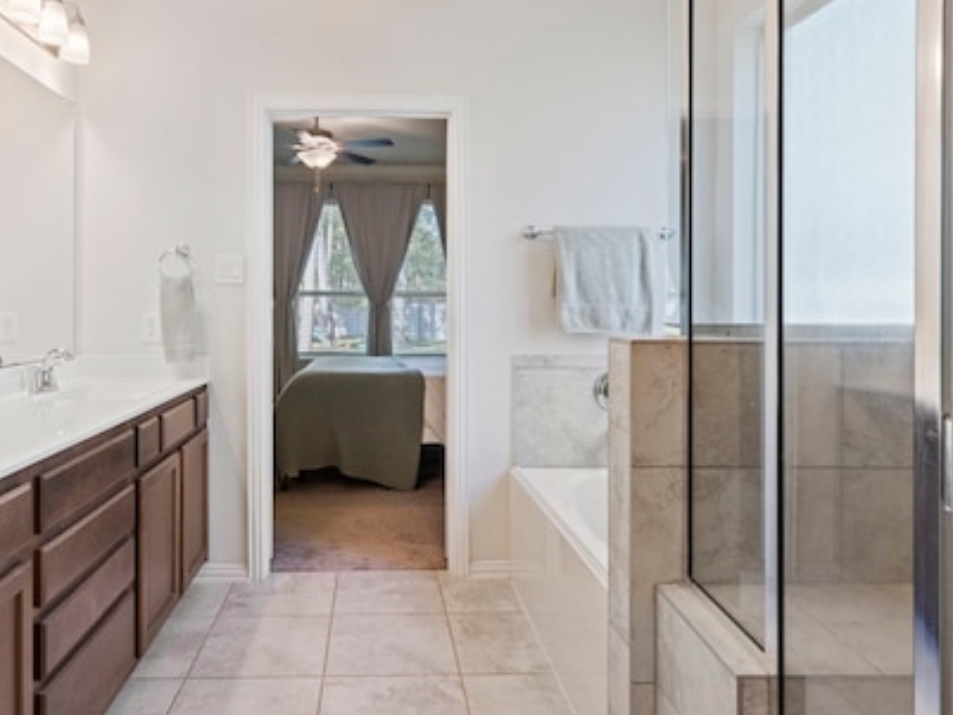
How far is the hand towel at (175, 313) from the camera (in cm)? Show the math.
Edge pixels: (177, 275), (177, 363)
Real span ≈ 35.0 cm
Span in the image = 363 − 275 = 88 px
Focal length ≈ 700 px
Depth = focal length × real span / span in the image = 700 × 35.0 / 88 = 278.4 cm
